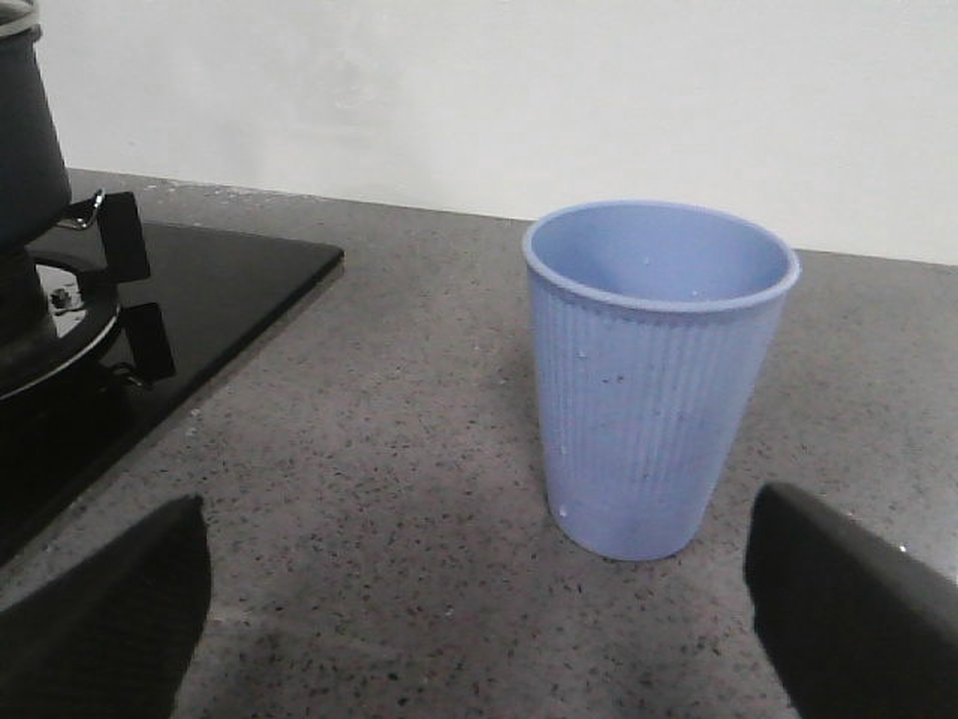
Measured across, the light blue ribbed cup comes to 2.6 inches.
The physical length of the light blue ribbed cup comes to roughly 4.7 inches.
